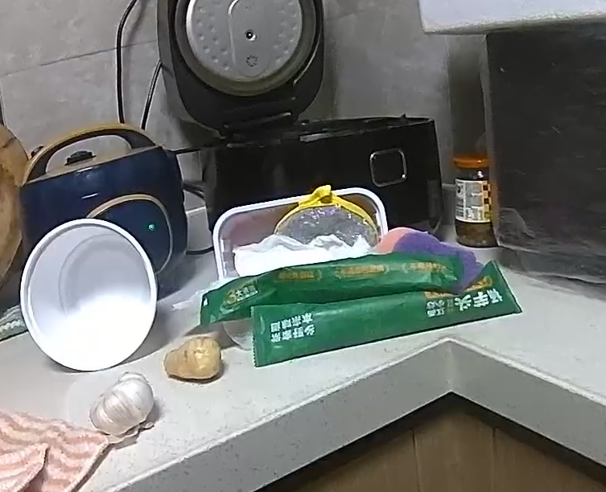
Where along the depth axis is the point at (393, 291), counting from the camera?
52.2 centimetres.

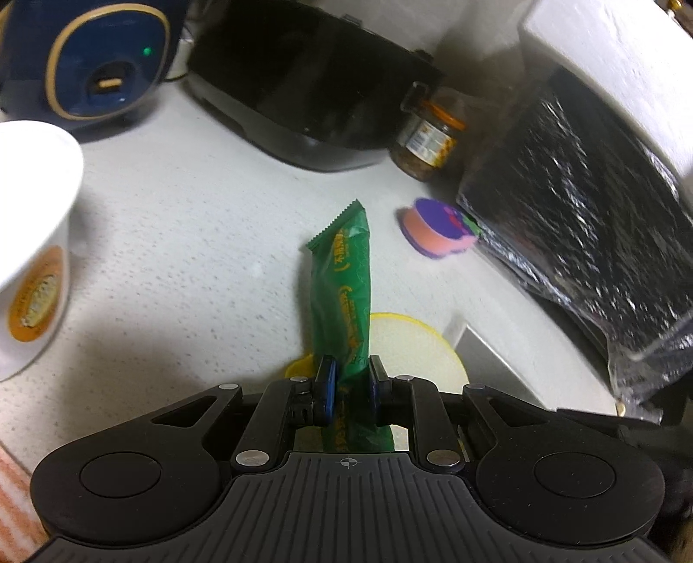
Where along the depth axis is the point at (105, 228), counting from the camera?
17.3 centimetres.

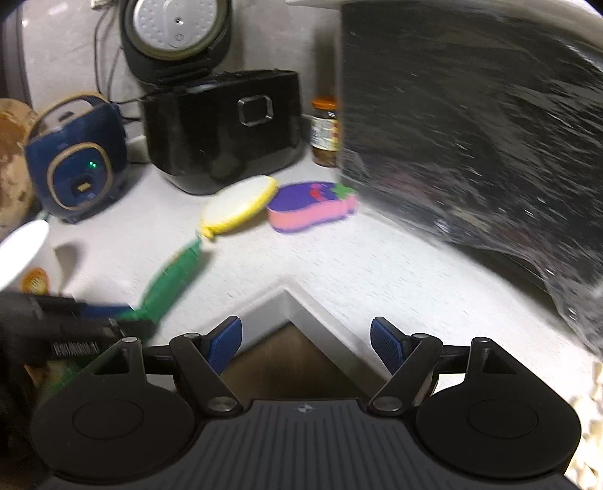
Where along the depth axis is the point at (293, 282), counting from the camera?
27.1 centimetres.

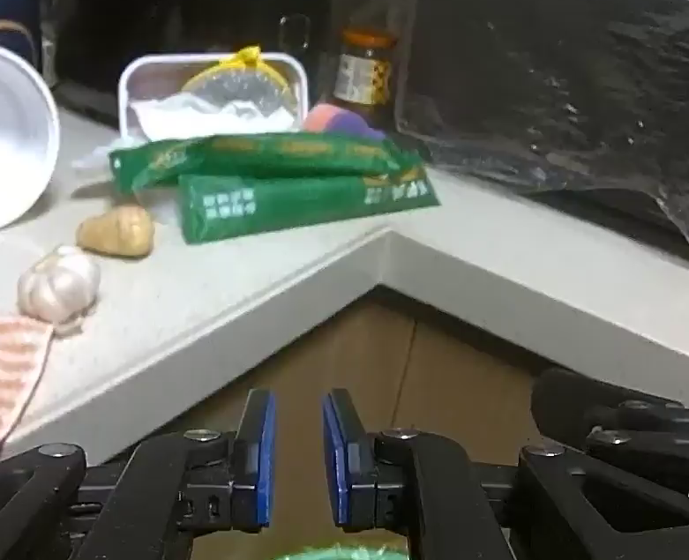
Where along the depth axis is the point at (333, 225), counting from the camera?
53.5 centimetres.

